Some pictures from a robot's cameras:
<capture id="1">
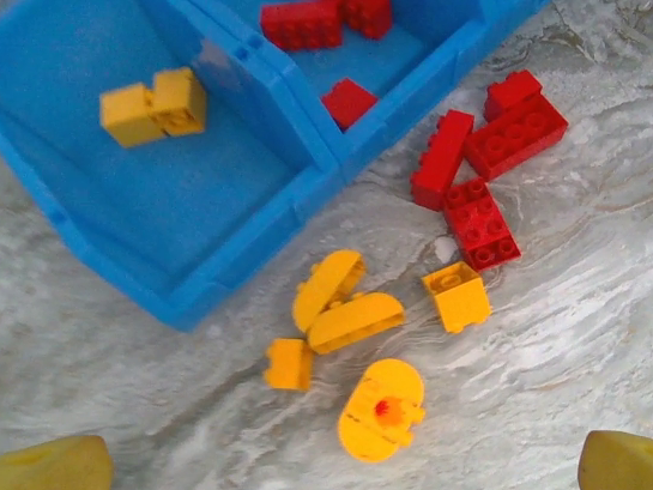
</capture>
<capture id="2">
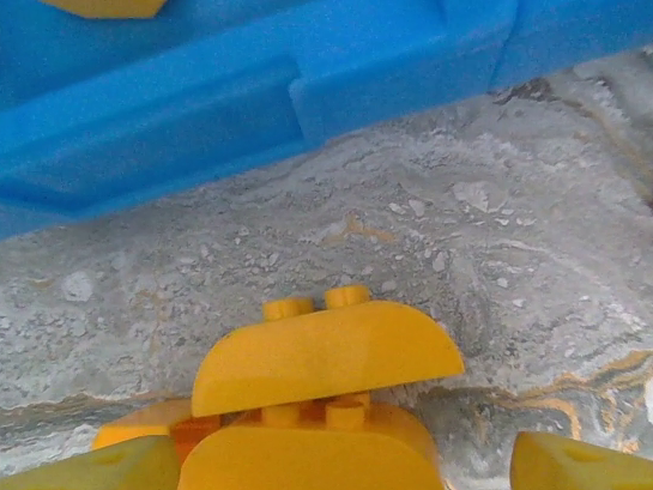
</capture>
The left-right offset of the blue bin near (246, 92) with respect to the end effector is 2 cm to the left.
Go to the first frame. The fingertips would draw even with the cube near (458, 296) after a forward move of 20 cm.
